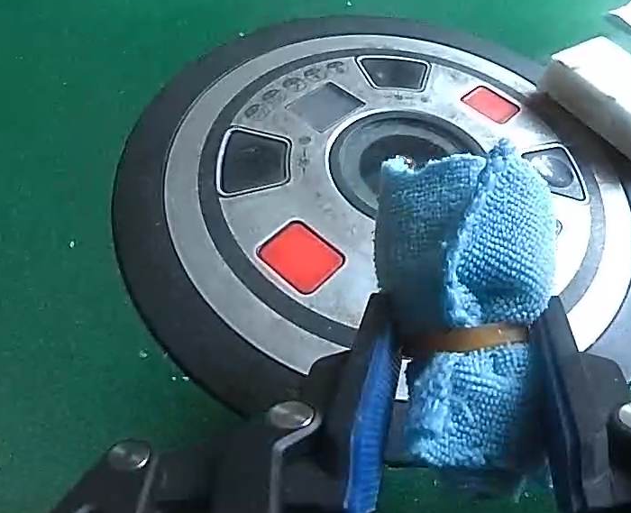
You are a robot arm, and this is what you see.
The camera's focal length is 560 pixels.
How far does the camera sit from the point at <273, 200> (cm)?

19.5 centimeters

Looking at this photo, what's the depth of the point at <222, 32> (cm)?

25.6 centimeters

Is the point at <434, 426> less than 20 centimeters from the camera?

yes

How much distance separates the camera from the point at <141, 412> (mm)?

150 millimeters

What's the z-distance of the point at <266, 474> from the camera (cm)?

7.4 centimeters

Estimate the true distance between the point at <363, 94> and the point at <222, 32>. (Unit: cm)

8.3 centimeters

